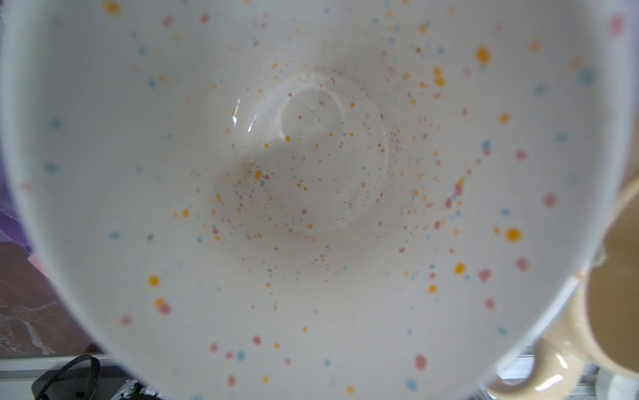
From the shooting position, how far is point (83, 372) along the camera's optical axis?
18.8 centimetres

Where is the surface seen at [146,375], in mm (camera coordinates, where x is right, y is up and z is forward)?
(-30, -29, 39)

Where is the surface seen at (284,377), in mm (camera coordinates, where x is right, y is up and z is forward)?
(-8, -36, 49)

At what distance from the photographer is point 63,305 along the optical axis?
182 mm

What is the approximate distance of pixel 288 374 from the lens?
0.05 metres

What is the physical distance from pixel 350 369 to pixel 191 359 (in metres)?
0.03

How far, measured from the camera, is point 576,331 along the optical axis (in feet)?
0.28

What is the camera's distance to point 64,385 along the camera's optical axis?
0.18 meters

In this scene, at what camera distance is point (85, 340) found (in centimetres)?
18.8

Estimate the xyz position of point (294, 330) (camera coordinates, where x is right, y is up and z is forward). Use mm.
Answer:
(-6, -32, 59)

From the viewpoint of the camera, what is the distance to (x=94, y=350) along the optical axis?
0.19m

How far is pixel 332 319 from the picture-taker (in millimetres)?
63

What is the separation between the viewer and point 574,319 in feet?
0.27
